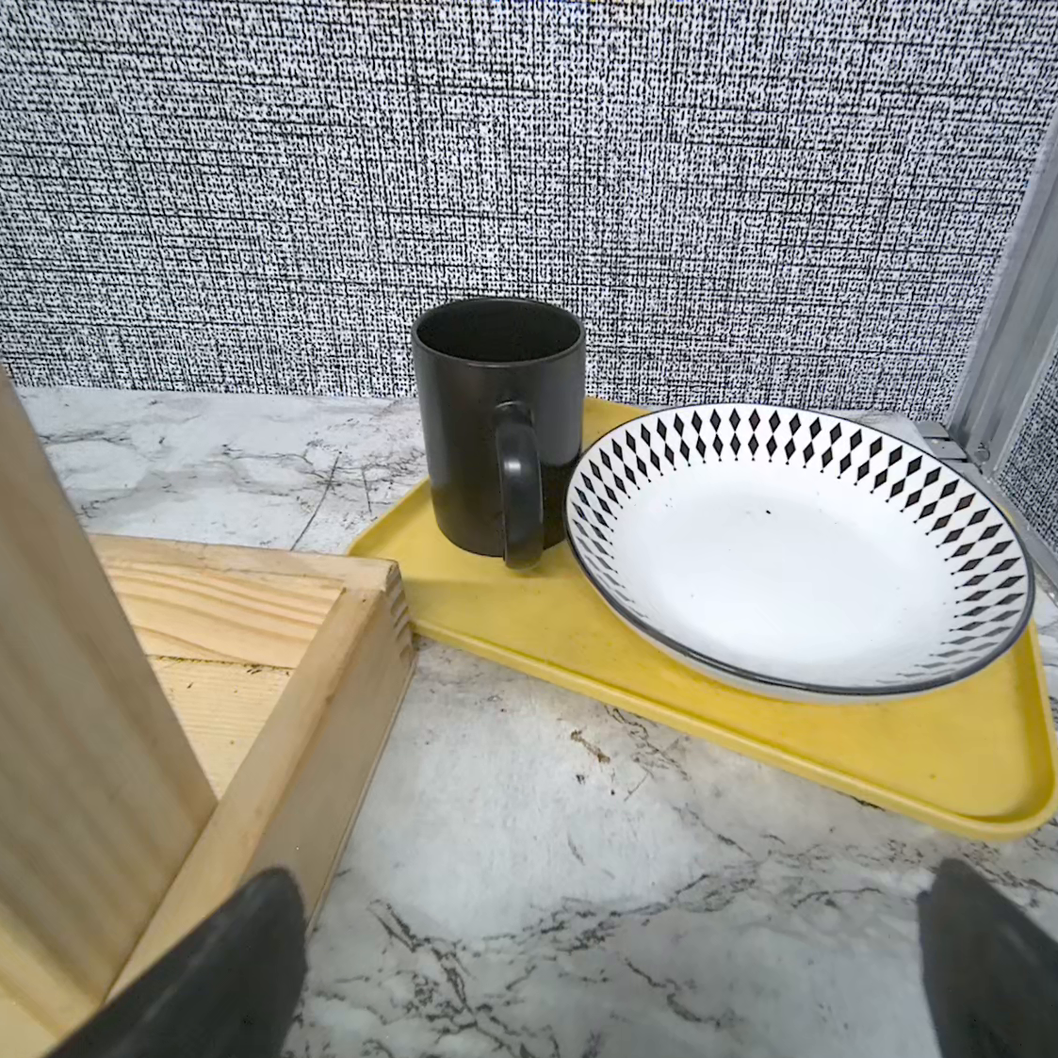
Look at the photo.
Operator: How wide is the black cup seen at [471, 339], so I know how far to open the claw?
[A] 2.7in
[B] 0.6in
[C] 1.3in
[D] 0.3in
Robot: [A]
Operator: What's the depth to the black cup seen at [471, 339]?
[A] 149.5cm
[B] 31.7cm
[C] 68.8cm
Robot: [B]
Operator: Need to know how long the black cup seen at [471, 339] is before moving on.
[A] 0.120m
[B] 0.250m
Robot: [A]
